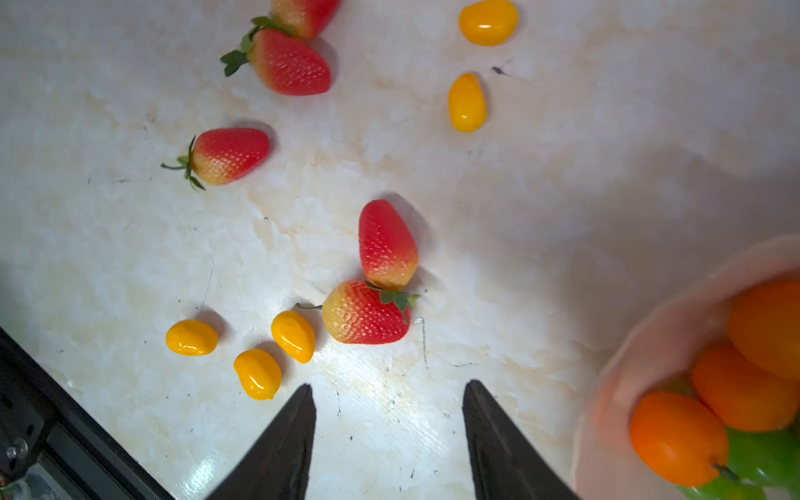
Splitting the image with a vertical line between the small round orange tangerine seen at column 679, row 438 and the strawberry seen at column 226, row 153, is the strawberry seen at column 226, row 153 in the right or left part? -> left
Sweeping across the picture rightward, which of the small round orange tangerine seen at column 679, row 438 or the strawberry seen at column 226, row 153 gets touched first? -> the strawberry
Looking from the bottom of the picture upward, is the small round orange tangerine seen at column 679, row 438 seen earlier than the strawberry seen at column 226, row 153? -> yes
